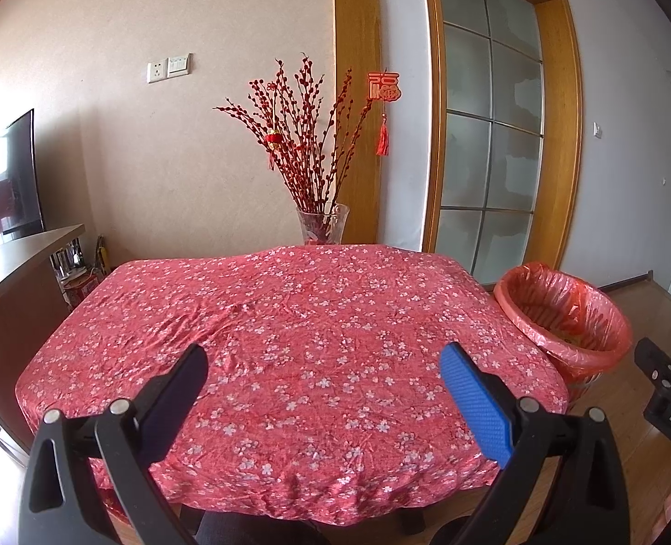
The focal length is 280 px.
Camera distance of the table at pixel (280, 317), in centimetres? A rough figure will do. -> 36 cm
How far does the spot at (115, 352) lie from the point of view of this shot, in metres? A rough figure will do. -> 0.26 m
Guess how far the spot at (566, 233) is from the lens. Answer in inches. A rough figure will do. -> 49 in
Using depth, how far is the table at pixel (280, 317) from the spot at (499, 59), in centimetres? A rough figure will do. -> 172 cm
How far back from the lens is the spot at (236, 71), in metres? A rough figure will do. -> 0.74 m
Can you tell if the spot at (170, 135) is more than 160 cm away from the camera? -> no
